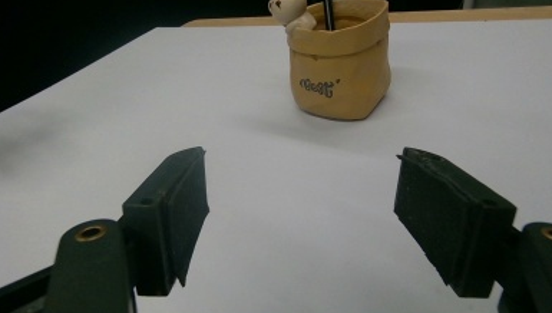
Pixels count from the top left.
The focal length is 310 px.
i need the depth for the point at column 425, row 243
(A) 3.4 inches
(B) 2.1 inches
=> (A) 3.4 inches
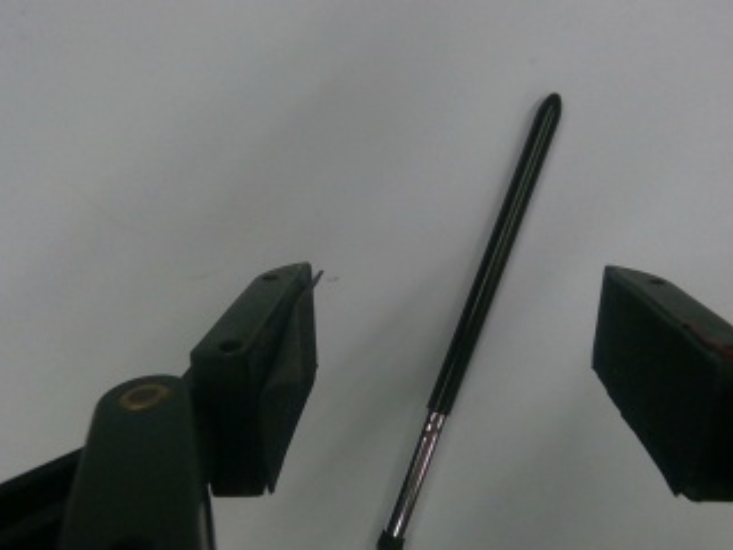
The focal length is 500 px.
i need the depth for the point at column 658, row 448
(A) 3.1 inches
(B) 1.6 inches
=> (A) 3.1 inches
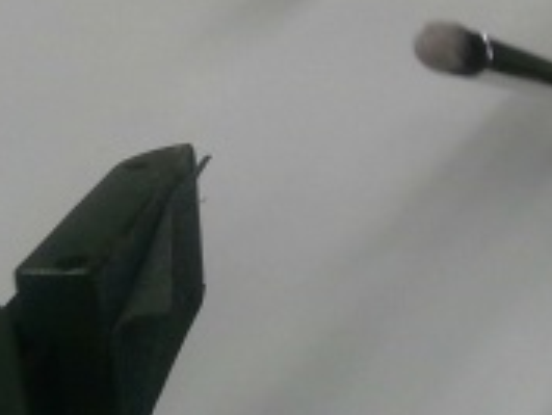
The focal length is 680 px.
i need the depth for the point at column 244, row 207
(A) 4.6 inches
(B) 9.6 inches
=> (B) 9.6 inches
